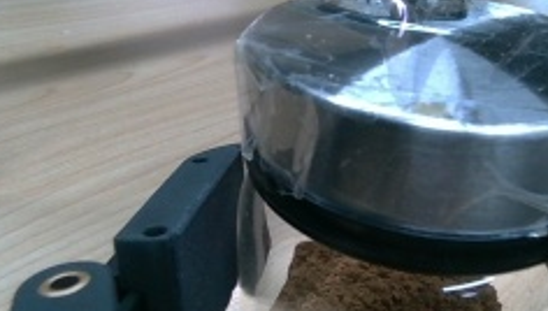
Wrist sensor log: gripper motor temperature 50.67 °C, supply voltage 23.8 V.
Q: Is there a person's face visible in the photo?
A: No
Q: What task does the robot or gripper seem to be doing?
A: Handling a shiny, round metallic object
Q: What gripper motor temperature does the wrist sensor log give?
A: The gripper motor temperature is 50.67 °C.
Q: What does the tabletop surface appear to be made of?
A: Wood or wood-look laminate
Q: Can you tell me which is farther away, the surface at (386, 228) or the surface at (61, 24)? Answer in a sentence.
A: The surface at (61, 24) lies farther out.
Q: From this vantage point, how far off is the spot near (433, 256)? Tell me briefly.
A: Maybe 6 cm.
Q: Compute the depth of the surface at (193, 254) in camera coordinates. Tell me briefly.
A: Maybe 8 cm.
